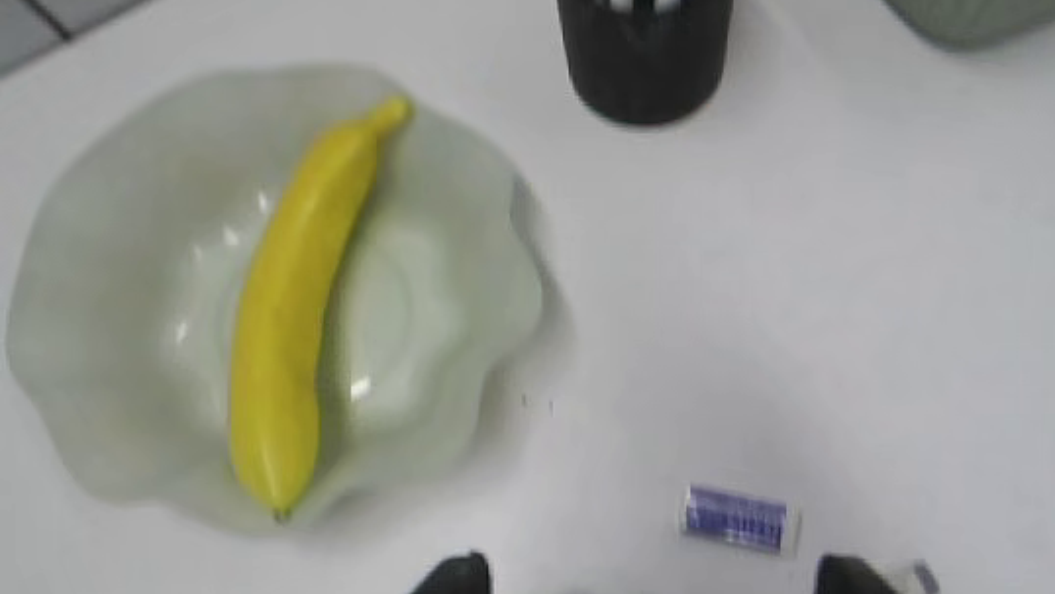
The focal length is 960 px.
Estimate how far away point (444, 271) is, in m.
0.44
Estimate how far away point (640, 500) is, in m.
0.43
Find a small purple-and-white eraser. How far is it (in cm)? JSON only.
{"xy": [744, 516], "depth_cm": 42.5}
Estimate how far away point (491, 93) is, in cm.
48.0
